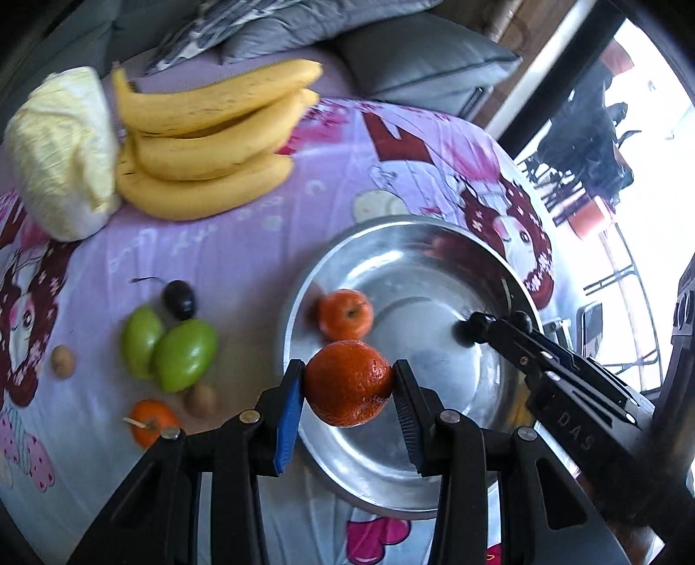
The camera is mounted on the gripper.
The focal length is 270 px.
Query: How far from the camera would you say the point at <127, 270> is?
Result: about 0.168 meters
Query: What depth would a depth sensor at the camera report for the point at <465, 139>?
Result: about 0.338 meters
Query: Compute the depth of the point at <330, 252> in camera coordinates.
Result: about 0.185 meters
Query: Please tell me whether the point at <426, 297> or the point at <340, 402> is farther from the camera.
Result: the point at <426, 297>
Query: How much distance separates the camera from the point at <308, 393>?
Result: about 0.109 meters
Query: distance camera the point at <496, 197>
Result: about 0.296 meters
